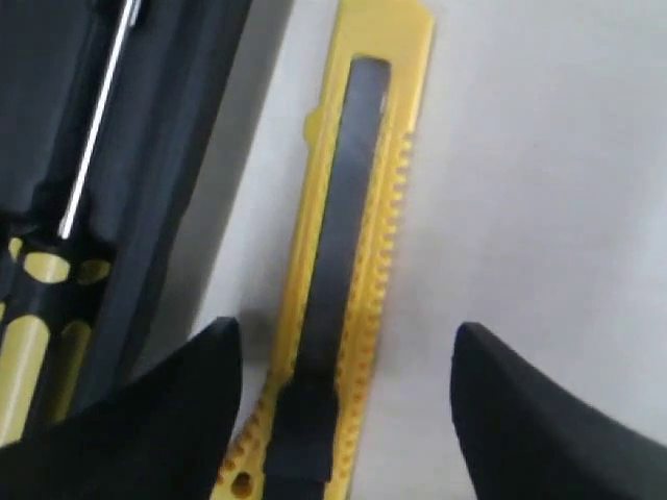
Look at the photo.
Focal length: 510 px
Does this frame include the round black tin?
no
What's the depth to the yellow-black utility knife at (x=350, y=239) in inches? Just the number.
4.9
